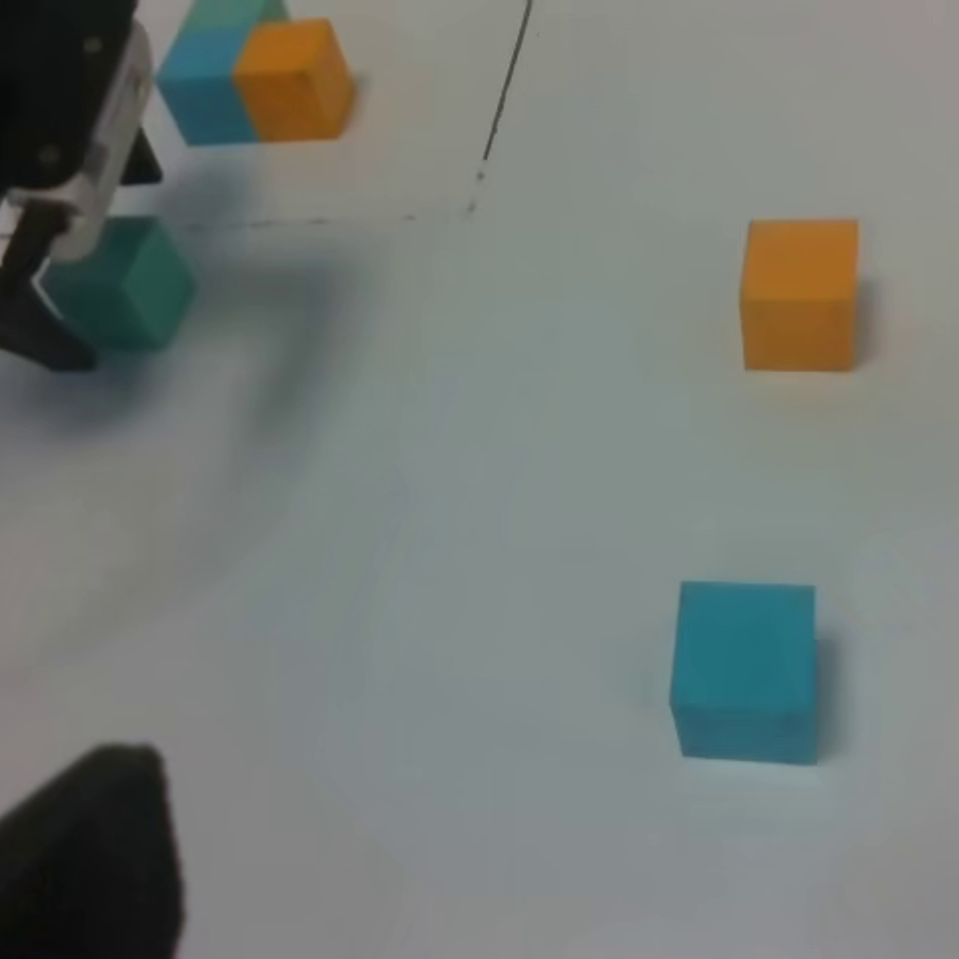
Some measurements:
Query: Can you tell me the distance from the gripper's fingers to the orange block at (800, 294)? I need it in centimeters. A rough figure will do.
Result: 34 cm
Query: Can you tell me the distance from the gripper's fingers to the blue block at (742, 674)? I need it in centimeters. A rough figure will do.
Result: 24 cm
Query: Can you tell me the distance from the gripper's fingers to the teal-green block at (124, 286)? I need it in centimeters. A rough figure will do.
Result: 45 cm
